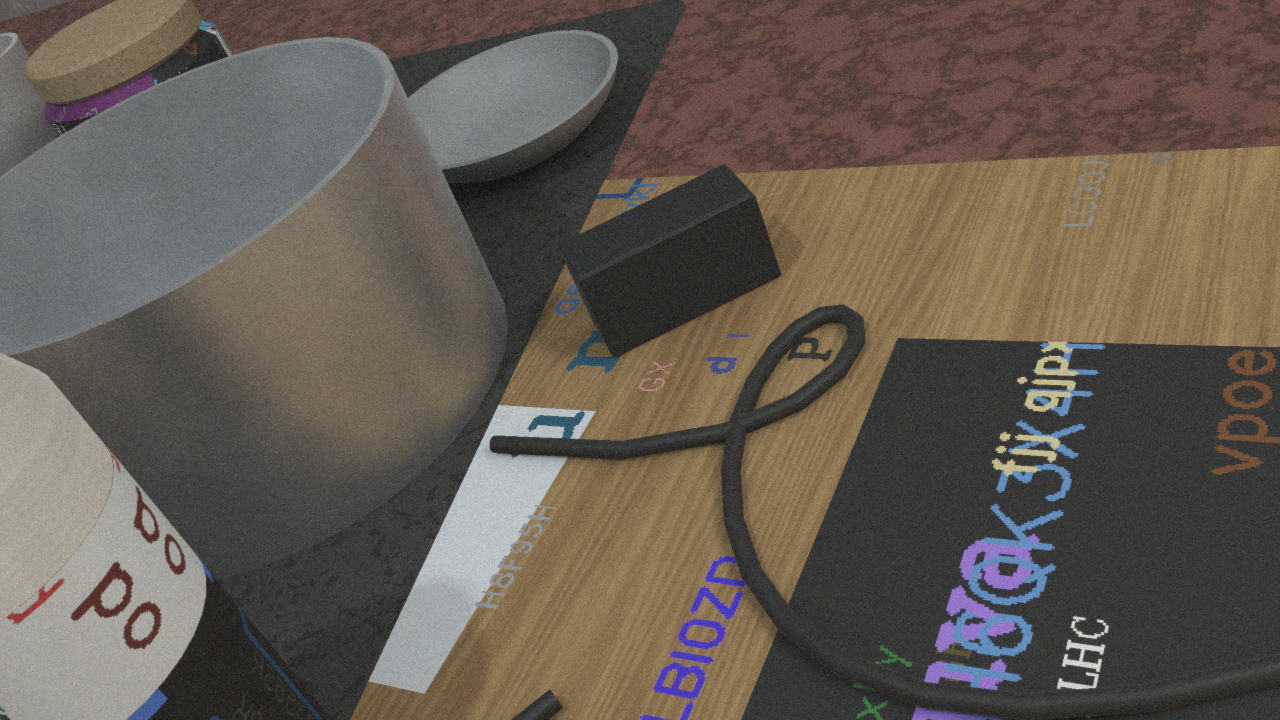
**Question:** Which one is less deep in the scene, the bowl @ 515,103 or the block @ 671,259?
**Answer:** block

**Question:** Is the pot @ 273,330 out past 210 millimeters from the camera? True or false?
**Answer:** true

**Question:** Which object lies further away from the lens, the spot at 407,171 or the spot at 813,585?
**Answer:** spot at 407,171

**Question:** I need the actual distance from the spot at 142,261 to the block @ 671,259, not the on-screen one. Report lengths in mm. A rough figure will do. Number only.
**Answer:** 219

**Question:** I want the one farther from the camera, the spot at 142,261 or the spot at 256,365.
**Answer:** spot at 142,261

